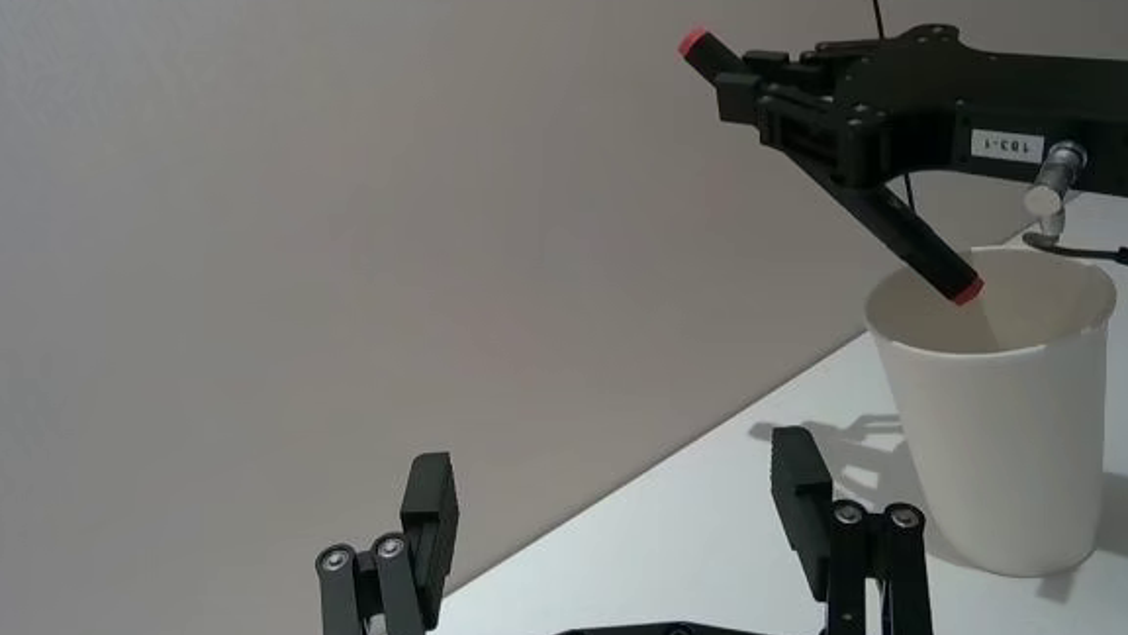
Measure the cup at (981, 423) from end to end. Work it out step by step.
Real size ≈ 12.6 cm
Opposite edges: (972, 560), (994, 248)
Size in pixels = √((994 − 972)² + (560 − 248)²) = 313 px
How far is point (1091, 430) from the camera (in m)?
0.278
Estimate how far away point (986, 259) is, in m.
0.325
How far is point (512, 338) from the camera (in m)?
0.382
